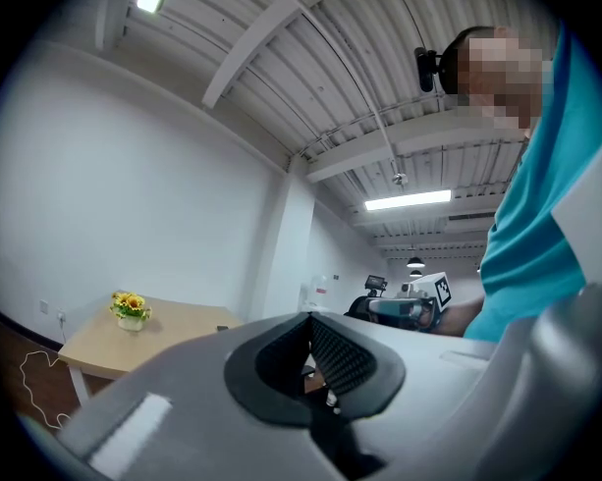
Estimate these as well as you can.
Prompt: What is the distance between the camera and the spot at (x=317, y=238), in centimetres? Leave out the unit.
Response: 267.1

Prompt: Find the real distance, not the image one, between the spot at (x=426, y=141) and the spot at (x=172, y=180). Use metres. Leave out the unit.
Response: 2.502

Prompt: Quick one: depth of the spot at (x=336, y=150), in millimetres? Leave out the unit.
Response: 1825

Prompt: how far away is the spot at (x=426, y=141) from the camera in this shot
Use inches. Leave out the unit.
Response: 41.9

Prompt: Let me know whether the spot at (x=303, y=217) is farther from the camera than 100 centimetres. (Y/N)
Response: Y

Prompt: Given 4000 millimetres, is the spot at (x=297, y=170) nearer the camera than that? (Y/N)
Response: Y

